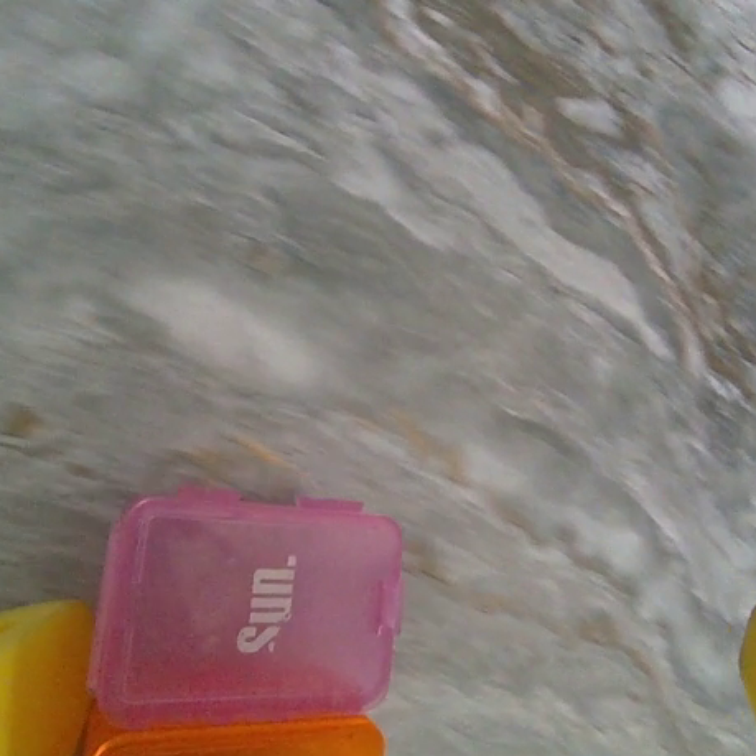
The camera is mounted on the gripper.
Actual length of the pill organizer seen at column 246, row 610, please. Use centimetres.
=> 4.1
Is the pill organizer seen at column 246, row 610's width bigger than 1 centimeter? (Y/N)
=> Y
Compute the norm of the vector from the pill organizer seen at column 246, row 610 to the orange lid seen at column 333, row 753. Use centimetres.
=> 2.5
